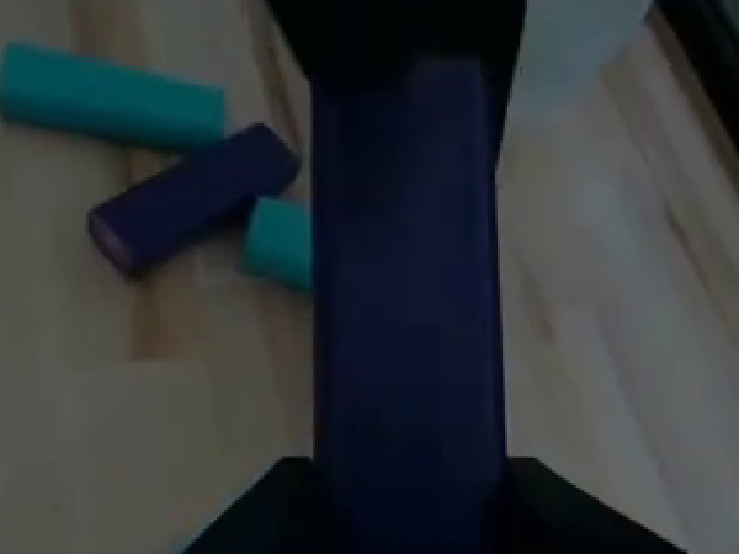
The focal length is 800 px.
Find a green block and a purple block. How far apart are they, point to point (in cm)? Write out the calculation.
Green block: at (80, 94), depth ≈ 27.2 cm
Purple block: at (188, 200), depth ≈ 26.5 cm
Offset across the image ≈ 5.4 cm
Depth offset = 27.2 - 26.5 = 0.7 cm
Straight-line distance = √(offset across the image² + depth offset²) = √(5.4² + 0.7²) = 5.4 cm
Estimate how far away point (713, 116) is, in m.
0.409
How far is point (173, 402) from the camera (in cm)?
24.7
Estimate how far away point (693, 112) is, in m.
0.406
